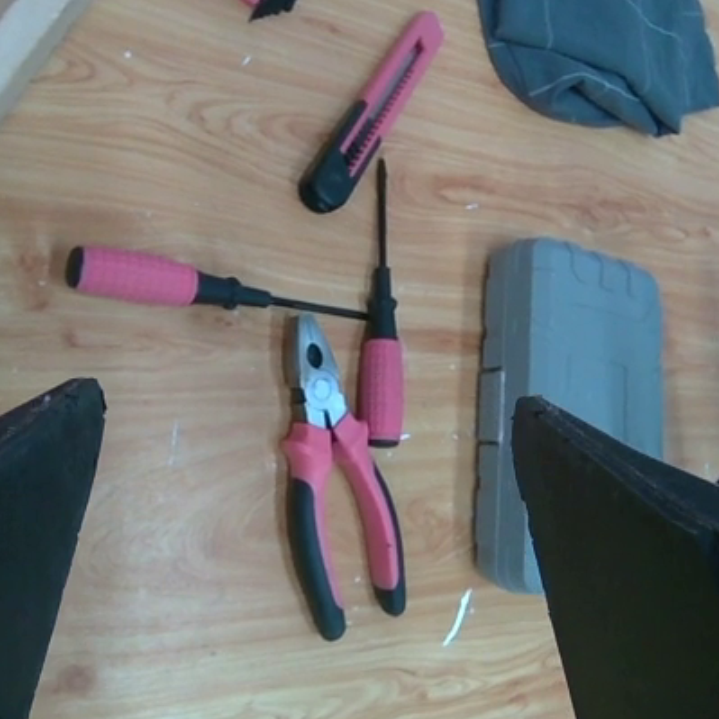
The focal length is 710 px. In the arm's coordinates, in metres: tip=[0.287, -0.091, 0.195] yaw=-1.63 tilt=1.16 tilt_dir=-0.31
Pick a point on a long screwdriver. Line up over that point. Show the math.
Long screwdriver: pixel (125, 274)
Going straight down, the gripper lands at: (92, 429)
Gap right in the image ≈ 0.002 m
Gap up in the image ≈ 0.064 m
Image right, in the arm's axes = (cos(yaw), sin(yaw)) = (cos(-1.63), sin(-1.63)) = (-0.059, -0.998)
Image up, in the arm's axes = (-sin(yaw), cos(yaw)) = (0.998, -0.059)
Move = gap right × image right + gap up × image up = 0.002 × (-0.059, -0.998) + 0.064 × (0.998, -0.059) = (0.064, -0.006) m
Goal = tip + move = (0.287, -0.091) + (0.064, -0.006) = (0.351, -0.097) m
Distance to move = √(0.064² + (-0.006)²) = 0.064 m
Lined up to begin with (within 0.02 m)? 0.064 ≥ 0.02, so no
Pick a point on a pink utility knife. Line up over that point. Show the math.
Pink utility knife: pixel (328, 181)
Going straight down, the gripper lands at: (92, 429)
Gap right in the image ≈ 0.103 m
Gap up in the image ≈ 0.131 m
Image right, in the arm's axes = (cos(yaw), sin(yaw)) = (cos(-1.63), sin(-1.63)) = (-0.059, -0.998)
Image up, in the arm's axes = (-sin(yaw), cos(yaw)) = (0.998, -0.059)
Move = gap right × image right + gap up × image up = 0.103 × (-0.059, -0.998) + 0.131 × (0.998, -0.059) = (0.125, -0.111) m
Goal = tip + move = (0.287, -0.091) + (0.125, -0.111) = (0.412, -0.202) m
Distance to move = √(0.125² + (-0.111)²) = 0.167 m
Lined up to begin with (within 0.02 m)? 0.167 ≥ 0.02, so no
